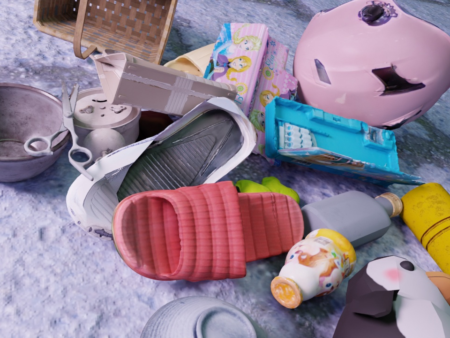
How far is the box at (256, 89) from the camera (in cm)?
67.7
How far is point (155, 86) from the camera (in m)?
0.584
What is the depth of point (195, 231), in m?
0.432
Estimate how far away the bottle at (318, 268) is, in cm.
47.4
